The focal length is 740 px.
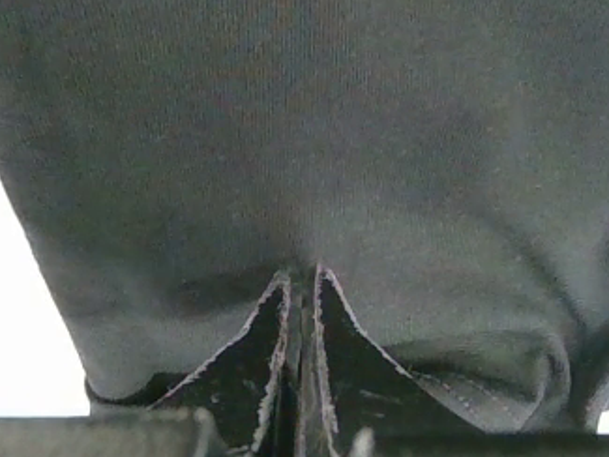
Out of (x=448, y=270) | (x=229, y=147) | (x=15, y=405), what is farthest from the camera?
(x=15, y=405)

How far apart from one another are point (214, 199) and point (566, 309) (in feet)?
0.344

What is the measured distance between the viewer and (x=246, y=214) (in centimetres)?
14.0

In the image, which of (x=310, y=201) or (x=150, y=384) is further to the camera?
(x=150, y=384)

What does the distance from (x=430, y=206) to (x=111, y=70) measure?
2.78 inches

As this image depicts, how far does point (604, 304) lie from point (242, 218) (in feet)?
0.353

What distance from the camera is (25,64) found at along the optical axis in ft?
0.360

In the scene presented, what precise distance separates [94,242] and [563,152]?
0.095 meters

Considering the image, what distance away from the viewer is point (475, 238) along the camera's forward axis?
0.534ft

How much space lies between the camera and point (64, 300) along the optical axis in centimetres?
14.9

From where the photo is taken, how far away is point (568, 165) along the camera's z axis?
0.153 meters

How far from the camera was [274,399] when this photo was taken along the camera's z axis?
85 mm

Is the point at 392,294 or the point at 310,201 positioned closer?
the point at 310,201

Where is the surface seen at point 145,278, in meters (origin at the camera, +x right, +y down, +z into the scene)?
(-0.032, 0.010, 0.147)

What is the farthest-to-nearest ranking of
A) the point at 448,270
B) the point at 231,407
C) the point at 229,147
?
the point at 448,270, the point at 229,147, the point at 231,407

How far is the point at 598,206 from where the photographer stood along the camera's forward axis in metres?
0.165

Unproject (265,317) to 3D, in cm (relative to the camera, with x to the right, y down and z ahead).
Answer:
(-0.6, 1.3, 11.3)

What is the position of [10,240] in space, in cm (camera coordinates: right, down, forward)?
(-5.8, 0.2, 14.6)

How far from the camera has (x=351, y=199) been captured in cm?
14.4

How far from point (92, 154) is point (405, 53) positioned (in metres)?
0.055

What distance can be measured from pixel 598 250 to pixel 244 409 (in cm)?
12.5

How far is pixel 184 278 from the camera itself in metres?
0.149

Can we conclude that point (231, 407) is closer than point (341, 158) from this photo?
Yes
